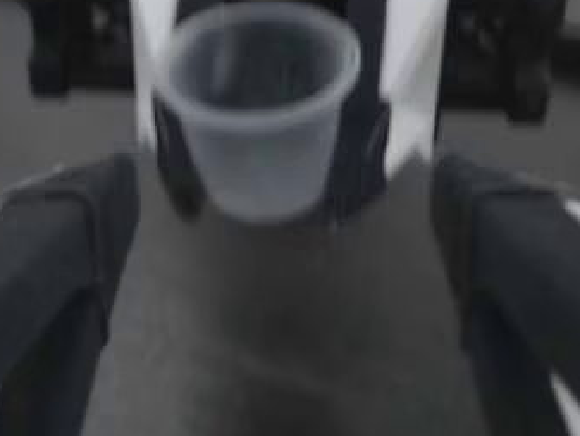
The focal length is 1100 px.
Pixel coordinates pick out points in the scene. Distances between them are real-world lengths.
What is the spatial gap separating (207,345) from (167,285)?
0.125 ft

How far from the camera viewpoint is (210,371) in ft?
1.464

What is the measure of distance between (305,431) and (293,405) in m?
0.013

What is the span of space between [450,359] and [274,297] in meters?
0.080

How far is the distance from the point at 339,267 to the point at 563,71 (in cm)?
24.8

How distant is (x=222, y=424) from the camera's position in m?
0.426

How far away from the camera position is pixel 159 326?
460 millimetres

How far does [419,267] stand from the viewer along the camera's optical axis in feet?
1.678

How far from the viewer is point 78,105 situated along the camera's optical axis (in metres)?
0.571

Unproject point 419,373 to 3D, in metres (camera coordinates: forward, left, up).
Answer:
(0.461, -0.054, -0.065)

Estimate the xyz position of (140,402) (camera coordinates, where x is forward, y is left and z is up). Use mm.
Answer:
(429, 58, -72)

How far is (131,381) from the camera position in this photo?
1.432 ft

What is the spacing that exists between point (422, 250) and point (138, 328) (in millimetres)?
144

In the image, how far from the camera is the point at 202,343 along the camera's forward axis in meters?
0.457

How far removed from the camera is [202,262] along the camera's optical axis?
1.618 feet

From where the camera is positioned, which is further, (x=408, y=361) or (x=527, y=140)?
(x=527, y=140)

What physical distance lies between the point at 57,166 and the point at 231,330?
13.2 cm

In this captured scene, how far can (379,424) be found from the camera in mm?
437

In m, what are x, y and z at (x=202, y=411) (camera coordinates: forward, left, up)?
(0.430, 0.034, -0.075)
